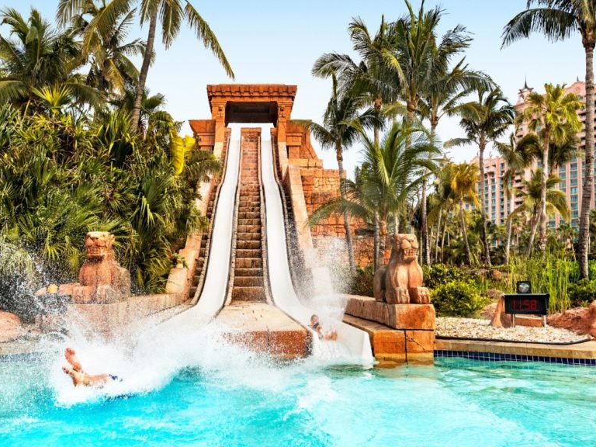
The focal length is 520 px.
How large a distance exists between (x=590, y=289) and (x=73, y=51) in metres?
16.9

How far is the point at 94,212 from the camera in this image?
902cm

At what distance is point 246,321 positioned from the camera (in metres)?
8.50

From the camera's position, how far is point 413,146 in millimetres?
11215

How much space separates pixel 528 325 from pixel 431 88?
8987 mm

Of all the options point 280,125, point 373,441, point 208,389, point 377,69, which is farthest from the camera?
point 280,125

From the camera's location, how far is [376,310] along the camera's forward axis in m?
8.38

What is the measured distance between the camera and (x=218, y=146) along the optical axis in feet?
76.6

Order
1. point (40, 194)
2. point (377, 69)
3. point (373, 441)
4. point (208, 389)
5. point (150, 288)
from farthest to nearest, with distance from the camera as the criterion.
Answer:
1. point (377, 69)
2. point (150, 288)
3. point (40, 194)
4. point (208, 389)
5. point (373, 441)

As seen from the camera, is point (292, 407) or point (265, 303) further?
point (265, 303)

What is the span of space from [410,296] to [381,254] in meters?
5.01

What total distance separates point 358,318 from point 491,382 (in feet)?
10.5

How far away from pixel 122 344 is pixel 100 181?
445 centimetres

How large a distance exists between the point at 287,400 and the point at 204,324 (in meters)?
3.33

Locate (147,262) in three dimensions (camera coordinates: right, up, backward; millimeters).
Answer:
(-3220, -839, -10937)

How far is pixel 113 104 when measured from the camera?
19.0 m

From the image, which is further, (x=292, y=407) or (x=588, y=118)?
(x=588, y=118)

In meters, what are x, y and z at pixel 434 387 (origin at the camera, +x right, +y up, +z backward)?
(1.57, -1.90, -6.03)

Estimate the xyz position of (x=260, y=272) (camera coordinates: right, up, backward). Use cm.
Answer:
(-97, -124, -1315)

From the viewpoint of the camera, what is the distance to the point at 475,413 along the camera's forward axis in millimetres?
5136

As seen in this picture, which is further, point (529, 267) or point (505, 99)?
point (505, 99)

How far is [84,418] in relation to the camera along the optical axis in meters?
4.80

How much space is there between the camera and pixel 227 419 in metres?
4.88
